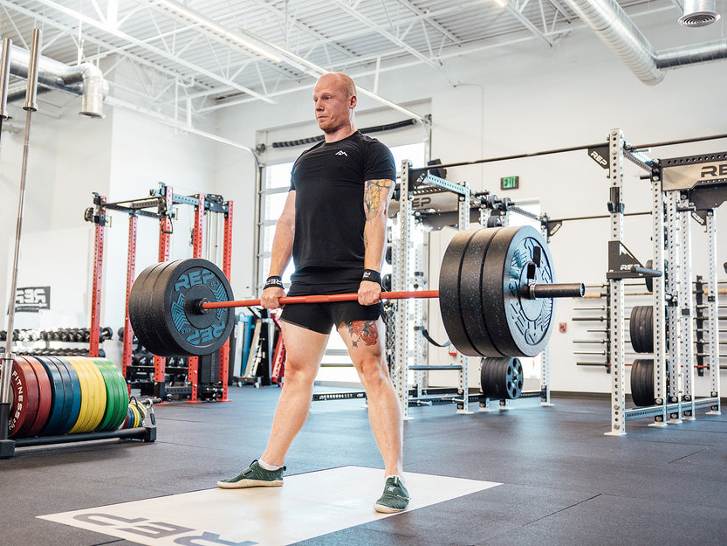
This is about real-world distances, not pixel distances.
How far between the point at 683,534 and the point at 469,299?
2.61 feet

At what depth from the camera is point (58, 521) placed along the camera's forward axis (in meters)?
1.87

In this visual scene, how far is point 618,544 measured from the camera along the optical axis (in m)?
1.75

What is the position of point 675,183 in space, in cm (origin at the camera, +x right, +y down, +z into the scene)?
(207, -60, 492)

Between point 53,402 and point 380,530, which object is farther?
point 53,402

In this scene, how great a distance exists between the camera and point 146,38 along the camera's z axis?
9152 millimetres

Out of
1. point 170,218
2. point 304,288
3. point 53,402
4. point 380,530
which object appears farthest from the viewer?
point 170,218

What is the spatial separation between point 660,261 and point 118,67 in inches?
308

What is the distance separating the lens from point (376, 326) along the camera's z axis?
215 centimetres

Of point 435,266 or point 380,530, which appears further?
point 435,266

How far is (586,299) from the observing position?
7.92 m

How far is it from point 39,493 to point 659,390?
4.01 meters

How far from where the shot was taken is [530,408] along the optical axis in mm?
6397

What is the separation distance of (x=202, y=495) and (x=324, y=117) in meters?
1.23

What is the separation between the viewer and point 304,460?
9.96ft

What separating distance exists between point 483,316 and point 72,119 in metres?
9.52

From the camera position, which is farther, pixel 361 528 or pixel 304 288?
pixel 304 288

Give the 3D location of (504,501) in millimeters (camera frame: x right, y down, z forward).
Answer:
(431, 702, 2259)

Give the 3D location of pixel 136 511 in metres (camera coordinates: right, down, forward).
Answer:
(-0.63, 0.66, 2.01)

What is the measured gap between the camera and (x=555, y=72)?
8528mm

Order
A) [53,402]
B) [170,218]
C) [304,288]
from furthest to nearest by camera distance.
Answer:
[170,218]
[53,402]
[304,288]

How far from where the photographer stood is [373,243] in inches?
84.7

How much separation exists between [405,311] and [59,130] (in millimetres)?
7505
